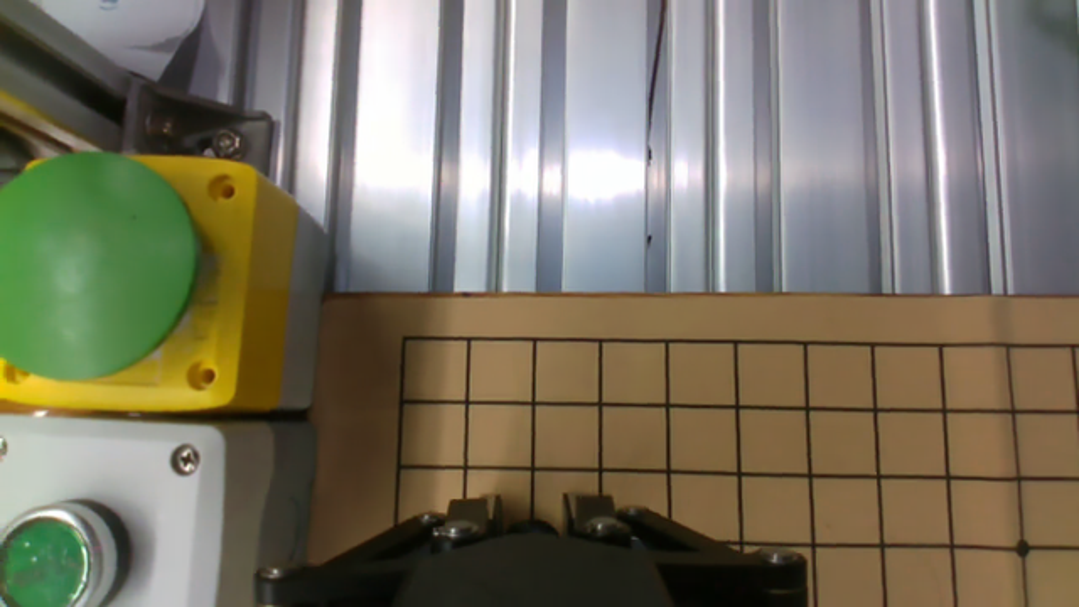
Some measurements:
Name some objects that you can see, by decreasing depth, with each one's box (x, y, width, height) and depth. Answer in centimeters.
wooden grid board: [312, 297, 767, 310], 26.0 cm
black metal bracket: [121, 78, 154, 96], 25.7 cm

